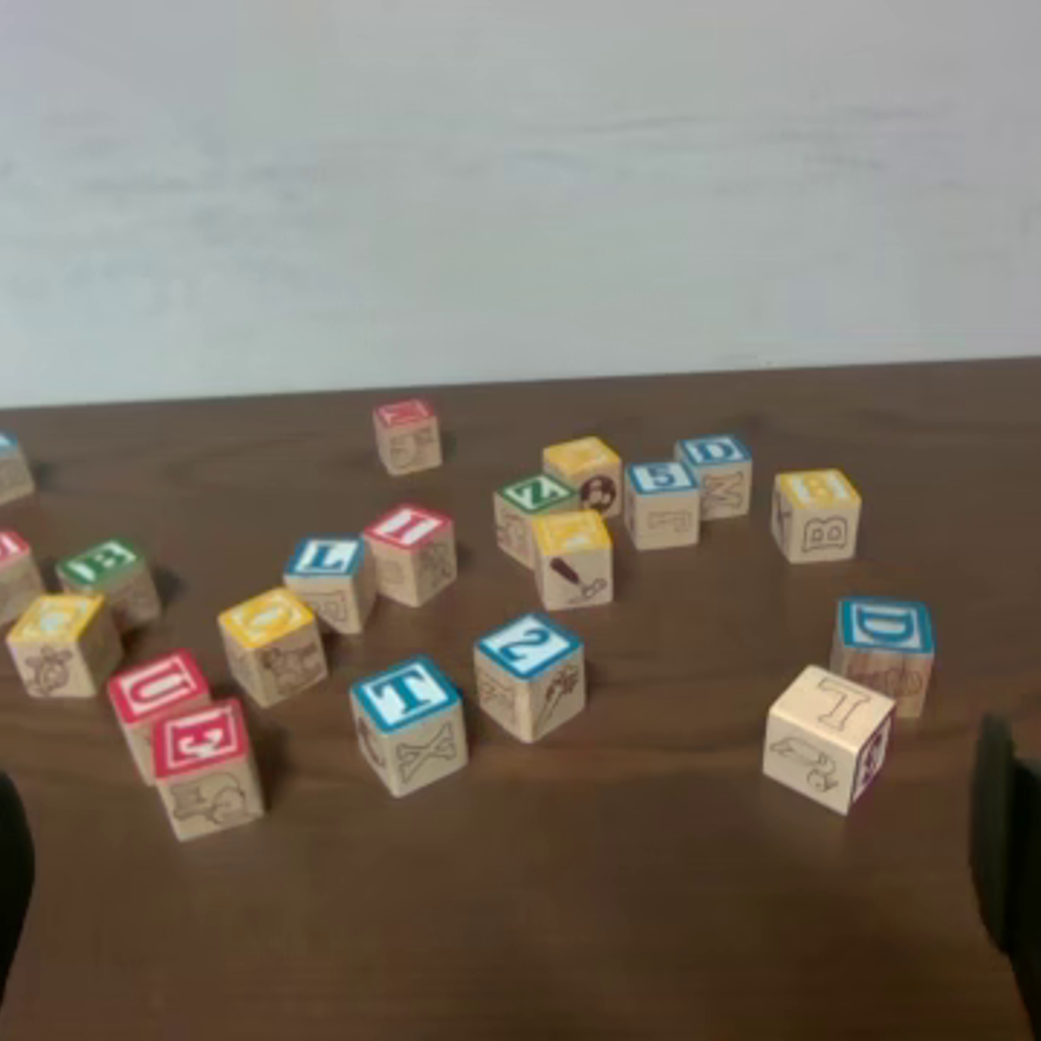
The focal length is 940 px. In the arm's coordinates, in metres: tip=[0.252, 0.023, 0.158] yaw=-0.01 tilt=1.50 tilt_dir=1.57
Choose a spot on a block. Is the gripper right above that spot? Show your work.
Block: pixel (409, 712)
Going straight down, the gripper lands: below the picture
Gap right in the picture ≈ -0.043 m
Gap up in the picture ≈ 0.177 m
Picture right, in the arm's axes = (cos(yaw), sin(yaw)) = (cos(-0.01), sin(-0.01)) = (1.000, -0.010)
Picture up, in the arm's axes = (-sin(yaw), cos(yaw)) = (0.010, 1.000)
Move = gap right · picture right + gap up · picture up = -0.043 · (1.000, -0.010) + 0.177 · (0.010, 1.000) = (-0.041, 0.177) m
Target = tip + move = (0.252, 0.023) + (-0.041, 0.177) = (0.211, 0.200) m
Distance to move = √((-0.041)² + 0.177²) = 0.182 m
Lined up (within 0.02 m)? 0.182 ≥ 0.02, so no
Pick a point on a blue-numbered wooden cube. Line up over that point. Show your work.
Blue-numbered wooden cube: pixel (886, 626)
Going straight down, the gripper lands: below the picture
Gap right in the picture ≈ 0.126 m
Gap up in the picture ≈ 0.209 m
Picture right, in the arm's axes = (cos(yaw), sin(yaw)) = (cos(-0.01), sin(-0.01)) = (1.000, -0.010)
Picture up, in the arm's axes = (-sin(yaw), cos(yaw)) = (0.010, 1.000)
Move = gap right · picture right + gap up · picture up = 0.126 · (1.000, -0.010) + 0.209 · (0.010, 1.000) = (0.128, 0.208) m
Target = tip + move = (0.252, 0.023) + (0.128, 0.208) = (0.380, 0.231) m
Distance to move = √(0.128² + 0.208²) = 0.244 m
Lined up before the move (within 0.02 m)? 0.244 ≥ 0.02, so no
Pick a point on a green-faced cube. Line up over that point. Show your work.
Green-faced cube: pixel (539, 495)
Going straight down, the gripper lands: below the picture
Gap right in the picture ≈ 0.006 m
Gap up in the picture ≈ 0.315 m
Picture right, in the arm's axes = (cos(yaw), sin(yaw)) = (cos(-0.01), sin(-0.01)) = (1.000, -0.010)
Picture up, in the arm's axes = (-sin(yaw), cos(yaw)) = (0.010, 1.000)
Move = gap right · picture right + gap up · picture up = 0.006 · (1.000, -0.010) + 0.315 · (0.010, 1.000) = (0.009, 0.315) m
Target = tip + move = (0.252, 0.023) + (0.009, 0.315) = (0.261, 0.338) m
Distance to move = √(0.009² + 0.315²) = 0.315 m
Lined up before the move (within 0.02 m)? 0.315 ≥ 0.02, so no
